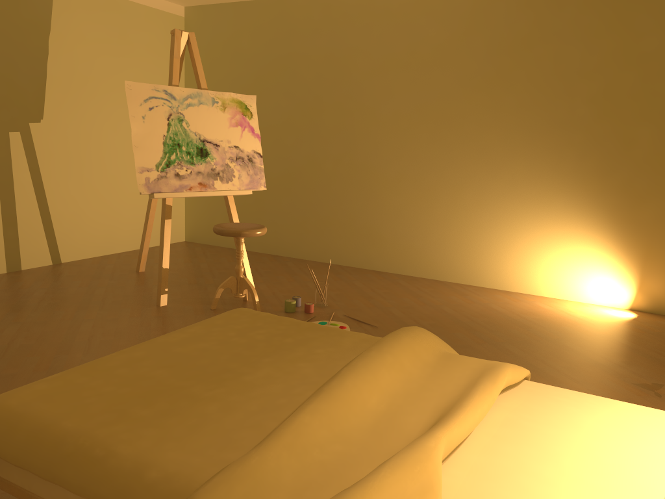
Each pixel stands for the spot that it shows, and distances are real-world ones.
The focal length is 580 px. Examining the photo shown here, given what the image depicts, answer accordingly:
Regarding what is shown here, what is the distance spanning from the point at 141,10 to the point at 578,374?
4805 millimetres

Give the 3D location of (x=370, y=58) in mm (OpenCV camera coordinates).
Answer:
(326, -1635, 4941)

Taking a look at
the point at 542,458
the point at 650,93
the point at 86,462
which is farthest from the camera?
the point at 650,93

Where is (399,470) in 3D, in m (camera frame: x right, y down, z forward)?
(0.12, 0.41, 1.07)

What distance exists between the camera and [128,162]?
543cm

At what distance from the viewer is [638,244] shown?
4156 mm

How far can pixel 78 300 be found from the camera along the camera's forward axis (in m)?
3.86

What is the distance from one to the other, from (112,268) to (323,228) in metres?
1.88

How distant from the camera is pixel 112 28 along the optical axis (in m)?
5.09

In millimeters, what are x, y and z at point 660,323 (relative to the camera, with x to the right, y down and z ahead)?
(2226, 505, 3914)

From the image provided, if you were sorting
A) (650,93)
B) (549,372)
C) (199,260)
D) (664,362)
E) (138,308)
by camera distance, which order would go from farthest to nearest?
(199,260) > (650,93) > (138,308) > (664,362) > (549,372)

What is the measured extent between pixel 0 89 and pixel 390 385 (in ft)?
13.4

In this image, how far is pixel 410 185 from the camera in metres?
4.92

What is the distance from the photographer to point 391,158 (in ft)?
16.3

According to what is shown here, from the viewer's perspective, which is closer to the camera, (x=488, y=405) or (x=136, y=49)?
(x=488, y=405)

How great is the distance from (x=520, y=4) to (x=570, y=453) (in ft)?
12.5

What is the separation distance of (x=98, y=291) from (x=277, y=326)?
2.43 meters

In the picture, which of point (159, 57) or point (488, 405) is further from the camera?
point (159, 57)

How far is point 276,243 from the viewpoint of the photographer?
567cm

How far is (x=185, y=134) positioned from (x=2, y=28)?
1.69 metres

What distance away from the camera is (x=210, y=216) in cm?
602

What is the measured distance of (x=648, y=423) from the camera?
5.20ft

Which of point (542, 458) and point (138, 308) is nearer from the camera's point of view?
point (542, 458)
